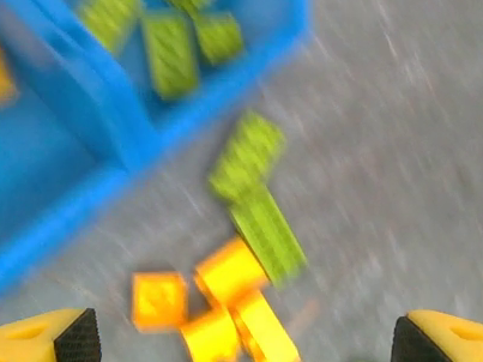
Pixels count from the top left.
[request] Which vertical edge of the picture, left or right, is furthest from the orange lego located at (158,290)?
[reply] right
[request] Which way would a fan aimed from the green brick located at (263,227) at the orange lego located at (158,290) push the air, left or right as seen by the camera?
[reply] left
